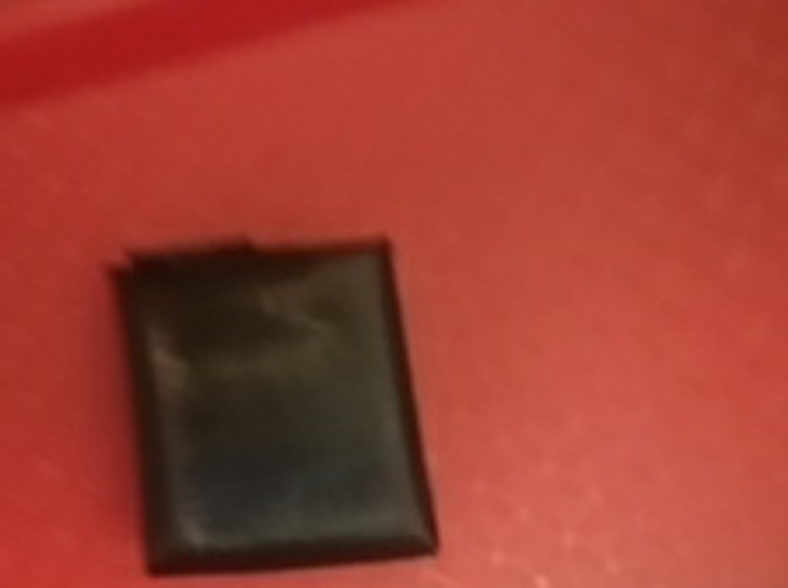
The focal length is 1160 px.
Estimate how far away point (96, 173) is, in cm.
19.6
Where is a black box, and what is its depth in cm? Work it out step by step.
Position in the image: (274, 400)
Edge pixels: (258, 251), (293, 568)
Size in the image = √((293 - 258)² + (568 - 251)²) = 319 px
Physical size ≈ 4.8 cm
Depth = focal length · physical size / size in the image = 1160 · 4.8 / 319 = 17.5 cm
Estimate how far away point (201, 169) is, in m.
0.196
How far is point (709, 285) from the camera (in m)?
0.192
